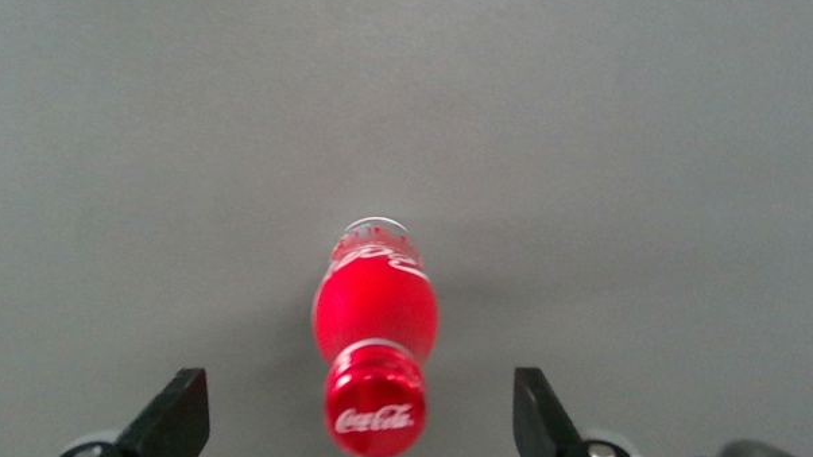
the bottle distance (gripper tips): 0.028 meters
